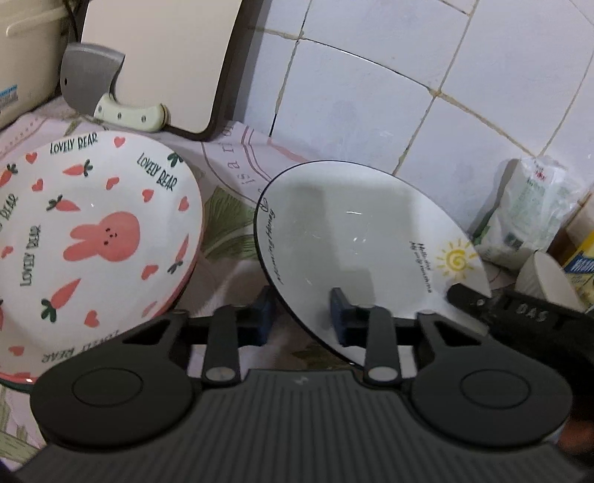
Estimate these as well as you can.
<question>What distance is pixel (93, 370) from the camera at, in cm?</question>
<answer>5.0 cm.</answer>
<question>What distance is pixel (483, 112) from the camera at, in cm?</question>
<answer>22.8 cm.</answer>
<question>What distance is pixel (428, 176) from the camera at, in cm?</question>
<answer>29.6 cm.</answer>
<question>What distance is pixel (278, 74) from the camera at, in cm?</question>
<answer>27.5 cm.</answer>
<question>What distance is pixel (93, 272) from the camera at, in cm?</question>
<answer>13.2 cm.</answer>
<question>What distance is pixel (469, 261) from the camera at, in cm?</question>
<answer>22.5 cm.</answer>
